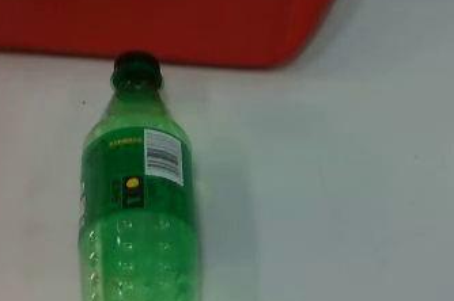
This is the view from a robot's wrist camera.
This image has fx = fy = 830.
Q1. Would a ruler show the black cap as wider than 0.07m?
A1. no

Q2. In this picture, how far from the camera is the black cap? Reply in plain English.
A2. The camera sees the black cap at a depth of 0.517m.

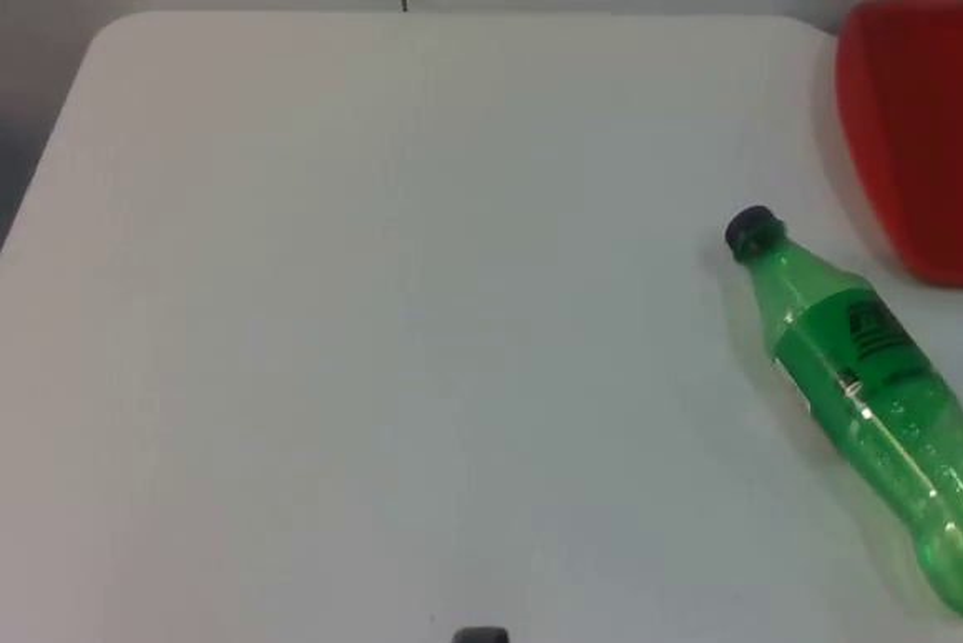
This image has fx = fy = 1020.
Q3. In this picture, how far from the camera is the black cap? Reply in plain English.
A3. The camera sees the black cap at a depth of 0.551m.

